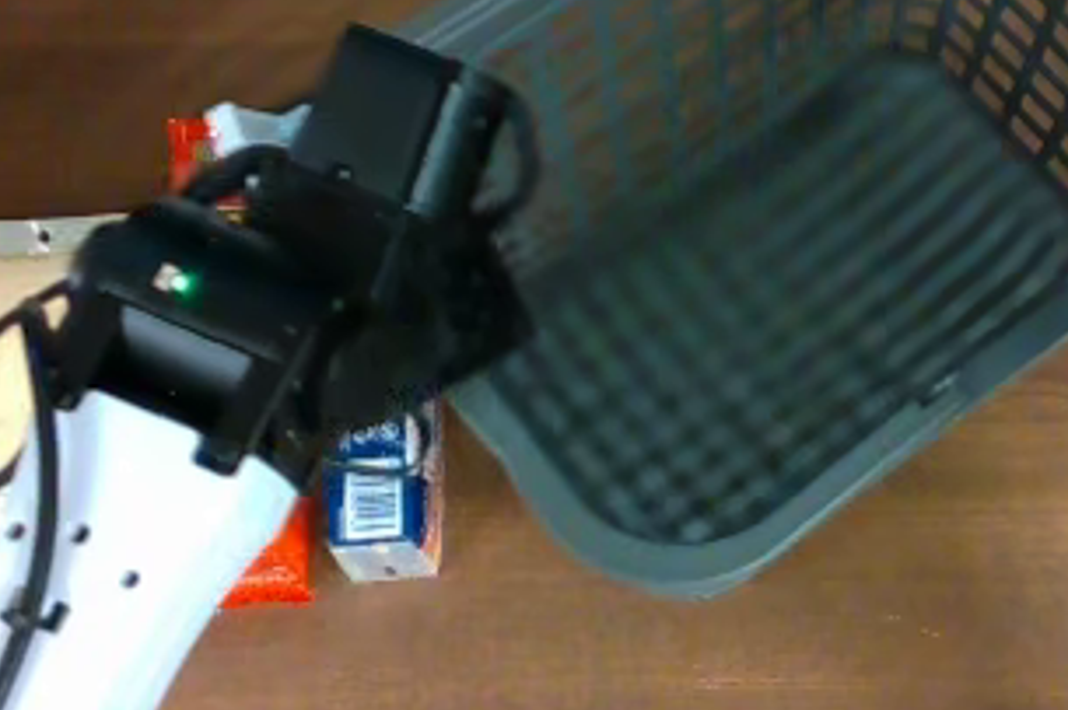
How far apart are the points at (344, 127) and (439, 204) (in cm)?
4.1
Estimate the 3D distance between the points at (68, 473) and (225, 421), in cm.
4.3
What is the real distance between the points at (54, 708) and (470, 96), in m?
0.222
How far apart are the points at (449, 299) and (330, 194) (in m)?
0.126
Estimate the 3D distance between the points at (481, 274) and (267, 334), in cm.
18.9
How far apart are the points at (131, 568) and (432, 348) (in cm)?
17.2
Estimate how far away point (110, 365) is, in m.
0.429
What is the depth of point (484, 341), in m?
0.615
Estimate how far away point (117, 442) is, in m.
0.423
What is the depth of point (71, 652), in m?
0.408
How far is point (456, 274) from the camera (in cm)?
61.4
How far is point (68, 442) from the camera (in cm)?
42.4
